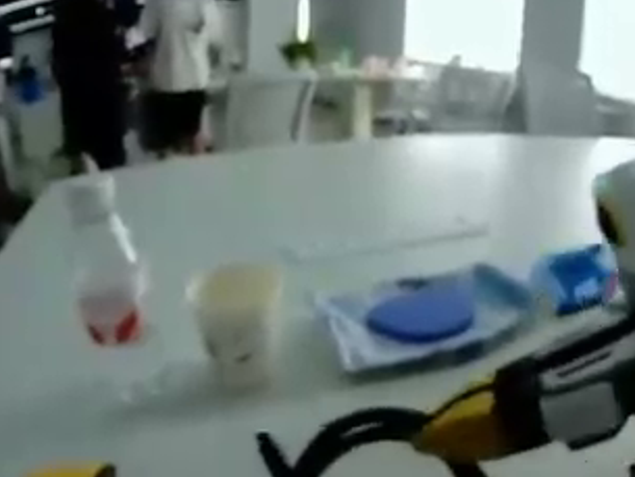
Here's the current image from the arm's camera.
Question: What would the cup measure tip to tip? Use a full sentence.
Answer: The estimated length of the cup is 0.096 m.

Question: For this image, determine the depth of the bottle @ <109, 271>. Use a full sentence.
Answer: The bottle @ <109, 271> appears at a camera distance of 0.252 m.

Question: Checking: how far is the cup from my camera right now? Use a full sentence.
Answer: The distance between the camera and the cup comes out to 0.335 m.

